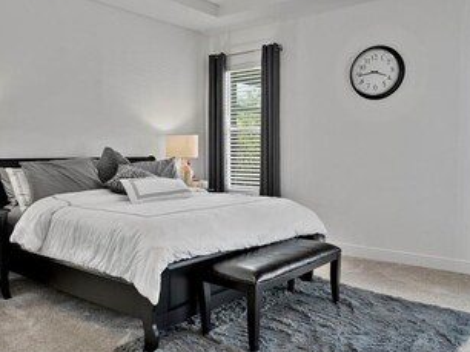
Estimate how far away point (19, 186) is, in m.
3.87
